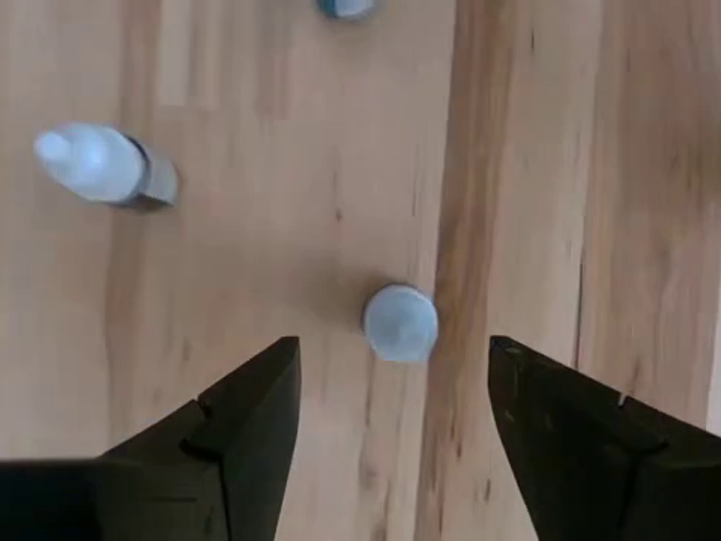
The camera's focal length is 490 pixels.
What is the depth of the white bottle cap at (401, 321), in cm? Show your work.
True size ≈ 1.9 cm
Edges: (401, 284), (401, 361)
Size in the image = 361 - 284 = 77 px
Distance from the camera = focal length * true size / size in the image = 490 * 1.9 / 77 = 12.1 cm
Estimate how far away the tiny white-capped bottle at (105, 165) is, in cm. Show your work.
True size ≈ 1.7 cm
Edges: (101, 200), (111, 129)
Size in the image = sqrt((111 - 101)^2 + (200 - 129)^2) = 72 px
Distance from the camera = focal length * true size / size in the image = 490 * 1.7 / 72 = 11.6 cm
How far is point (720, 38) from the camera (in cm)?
14.6
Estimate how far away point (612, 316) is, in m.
0.148
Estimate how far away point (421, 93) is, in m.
0.146
